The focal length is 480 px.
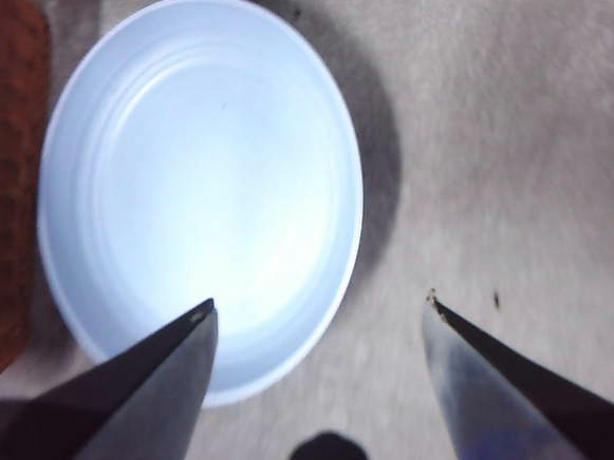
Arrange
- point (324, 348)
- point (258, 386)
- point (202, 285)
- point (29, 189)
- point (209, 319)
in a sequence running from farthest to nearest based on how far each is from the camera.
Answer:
point (29, 189)
point (202, 285)
point (324, 348)
point (258, 386)
point (209, 319)

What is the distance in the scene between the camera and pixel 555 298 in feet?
0.634

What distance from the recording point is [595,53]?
0.185 metres

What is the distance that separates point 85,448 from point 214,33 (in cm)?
22.3

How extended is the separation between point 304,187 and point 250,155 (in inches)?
1.42

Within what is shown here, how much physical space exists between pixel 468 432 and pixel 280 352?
0.130m

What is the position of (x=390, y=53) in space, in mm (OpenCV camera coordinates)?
(39, -83, 221)

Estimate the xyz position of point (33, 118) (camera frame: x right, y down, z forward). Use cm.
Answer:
(-17.0, -7.0, 30.2)

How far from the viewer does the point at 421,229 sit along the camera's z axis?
0.216m

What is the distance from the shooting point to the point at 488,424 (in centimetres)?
9.3

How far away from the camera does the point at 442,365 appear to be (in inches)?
4.54

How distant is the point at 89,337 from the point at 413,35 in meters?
0.225

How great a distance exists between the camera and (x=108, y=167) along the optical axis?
287mm

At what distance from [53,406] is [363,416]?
0.618 ft

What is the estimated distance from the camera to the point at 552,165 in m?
0.192

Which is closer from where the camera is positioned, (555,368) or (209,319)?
(209,319)

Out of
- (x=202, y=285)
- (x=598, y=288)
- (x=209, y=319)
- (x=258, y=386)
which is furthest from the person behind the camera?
(x=202, y=285)

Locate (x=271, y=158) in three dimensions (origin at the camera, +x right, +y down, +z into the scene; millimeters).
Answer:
(-19, -37, 247)

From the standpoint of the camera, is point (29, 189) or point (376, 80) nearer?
point (376, 80)

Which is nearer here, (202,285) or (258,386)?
(258,386)

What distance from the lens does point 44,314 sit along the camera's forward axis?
323 millimetres

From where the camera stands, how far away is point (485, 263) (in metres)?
0.204

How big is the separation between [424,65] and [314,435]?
0.612 ft
